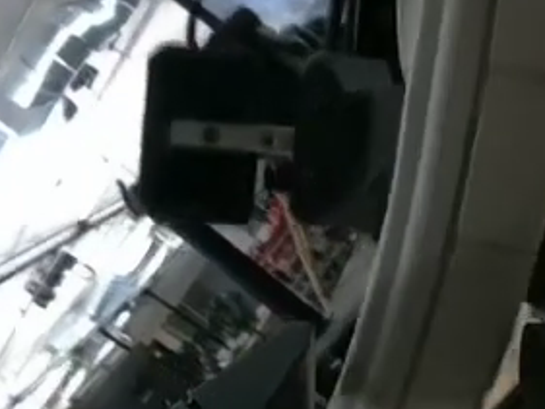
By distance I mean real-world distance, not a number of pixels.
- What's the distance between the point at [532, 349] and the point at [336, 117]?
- Approximately 126 millimetres.
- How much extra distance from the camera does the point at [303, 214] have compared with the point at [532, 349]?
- Looks like 117 millimetres.
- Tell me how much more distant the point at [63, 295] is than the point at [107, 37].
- About 585 millimetres.
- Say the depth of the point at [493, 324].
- Estimated at 95 millimetres.
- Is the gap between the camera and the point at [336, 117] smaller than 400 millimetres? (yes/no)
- Yes.
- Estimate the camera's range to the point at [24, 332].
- 4274 millimetres.
